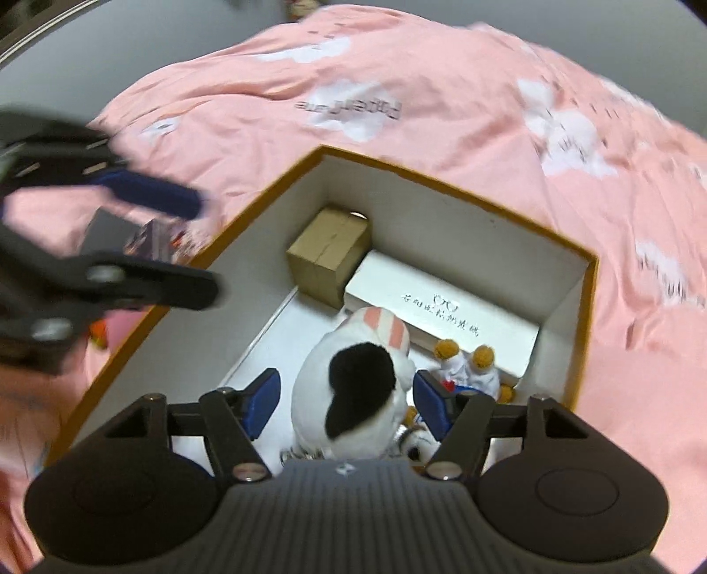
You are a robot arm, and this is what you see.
I need the width of the small cardboard carton at <329, 247>. (Unit: mm)
Answer: 54 mm.
How long is the small cardboard carton at <329, 247>, as best you can tell? (Unit: mm)
Answer: 82 mm.
Which one is deeper in the image, the small cardboard carton at <329, 247> or the duvet at <442, 88>?
Answer: The duvet.
Which would the camera see as farther away: the dark packet at <146, 234> or the orange-rimmed white box at <446, 213>?
Answer: The dark packet.
